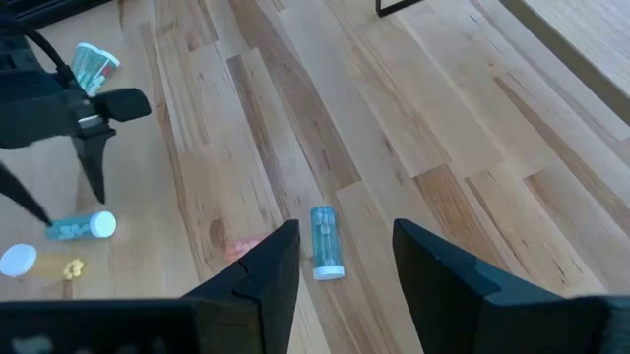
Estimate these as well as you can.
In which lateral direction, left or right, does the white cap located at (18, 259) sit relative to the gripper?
Left
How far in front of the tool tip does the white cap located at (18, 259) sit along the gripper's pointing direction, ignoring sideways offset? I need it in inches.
Approx. 5.1 in
